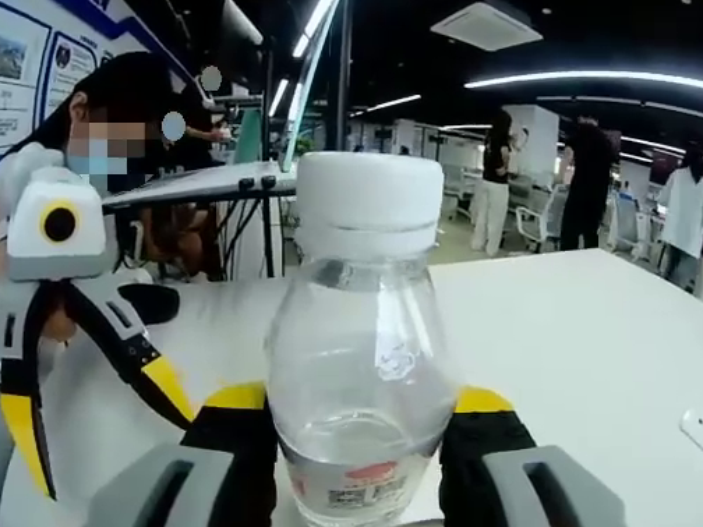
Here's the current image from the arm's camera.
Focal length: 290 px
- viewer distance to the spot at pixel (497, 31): 2075 mm.
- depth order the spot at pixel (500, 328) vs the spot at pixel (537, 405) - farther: The spot at pixel (500, 328).
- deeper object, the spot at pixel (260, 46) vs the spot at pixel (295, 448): The spot at pixel (260, 46).
